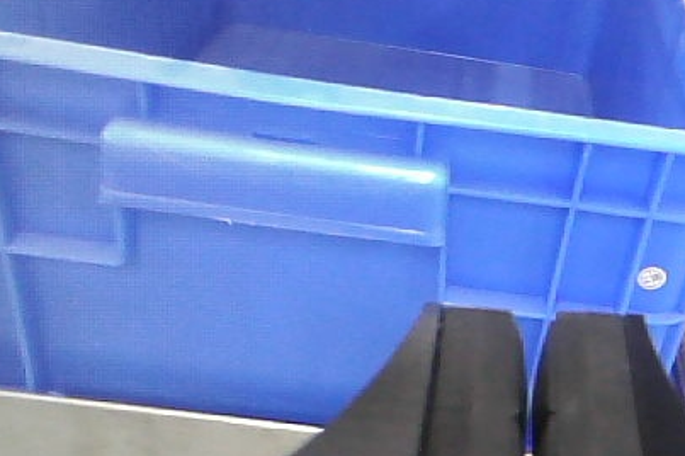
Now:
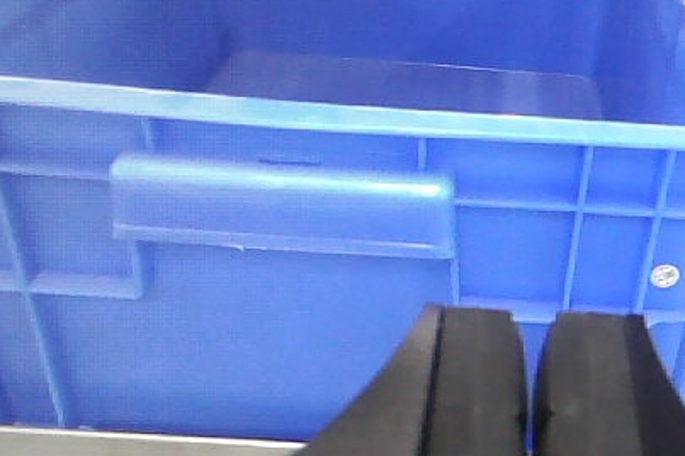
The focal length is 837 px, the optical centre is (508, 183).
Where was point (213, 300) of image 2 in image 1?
[196, 272]
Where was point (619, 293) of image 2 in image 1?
[605, 293]
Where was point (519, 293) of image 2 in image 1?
[505, 286]
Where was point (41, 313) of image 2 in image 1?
[19, 274]
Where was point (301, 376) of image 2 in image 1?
[279, 355]
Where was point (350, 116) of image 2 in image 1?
[350, 96]
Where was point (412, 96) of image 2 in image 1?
[404, 81]
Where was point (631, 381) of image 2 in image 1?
on the gripper
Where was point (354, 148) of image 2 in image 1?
[351, 129]
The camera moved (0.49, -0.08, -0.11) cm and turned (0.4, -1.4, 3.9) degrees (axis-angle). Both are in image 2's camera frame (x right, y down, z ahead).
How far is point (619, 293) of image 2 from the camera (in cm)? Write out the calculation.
In image 1: (605, 293)
Lens distortion: small
With the camera's turn undone = (605, 293) rotated by (-0.4, 1.4, -3.9) degrees = (633, 292)
Parallax in x = 633 - 619 = 14 px
Pixels from centre = 633 - 508 = 125 px
Depth = (focal length * move right - pixels from centre * move ahead) / parallax = (837 * 0.49 - 125 * (-0.11)) / 14 = (410.13 - (-13.75)) / 14 = 423.88 / 14 = 30.3 cm
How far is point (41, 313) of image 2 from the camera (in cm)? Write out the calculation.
In image 1: (19, 274)
Lens distortion: small
With the camera's turn undone = (19, 274) rotated by (-0.4, 1.4, -3.9) degrees = (53, 311)
Parallax in x = 53 - 41 = 12 px
Pixels from centre = 53 - 508 = -455 px
Depth = (focal length * move right - pixels from centre * move ahead) / parallax = (837 * 0.49 - (-455) * (-0.11)) / 12 = (410.13 - 50.05) / 12 = 360.08 / 12 = 30.0 cm
